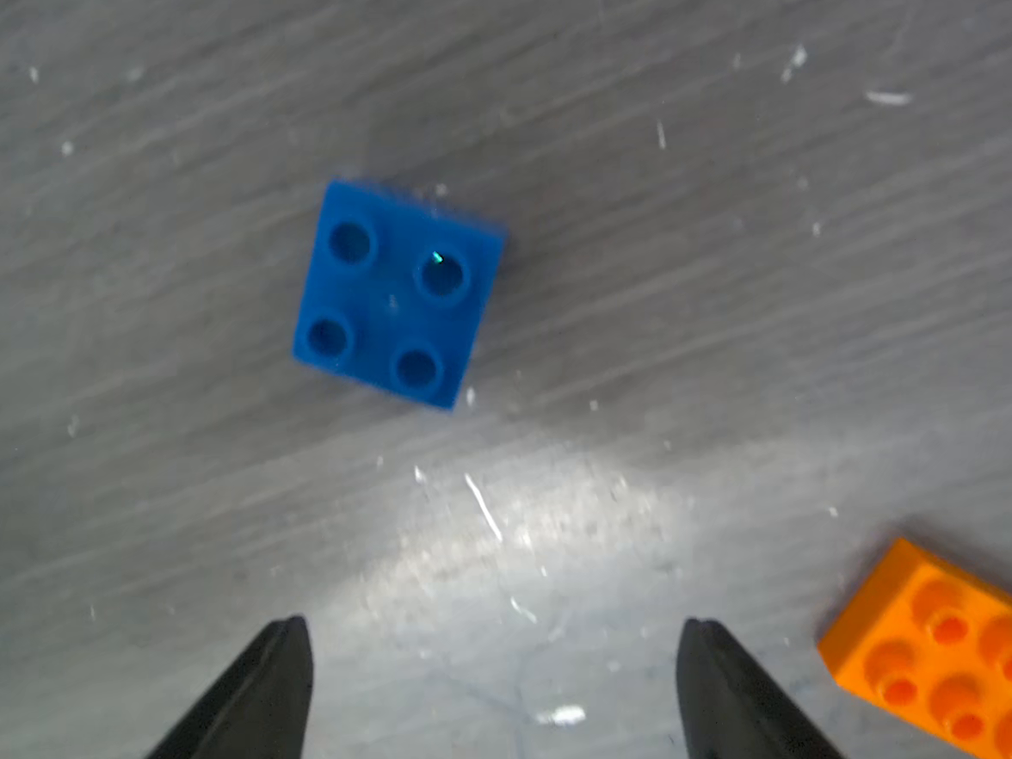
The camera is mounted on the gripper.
Operator: If the blue brick at x=405, y=265 were moved halfway toward the orange lego brick at x=967, y=663, would it then be left of the orange lego brick at x=967, y=663 in the camera's view?
Robot: yes
Operator: Trimming the picture strip by strip from its bottom, does the blue brick at x=405, y=265 survive longer than the orange lego brick at x=967, y=663?
Robot: yes
Operator: If I put my fingers on the right side of the orange lego brick at x=967, y=663, from the camera's view, are they between the orange lego brick at x=967, y=663 and the blue brick at x=405, y=265?
Robot: no
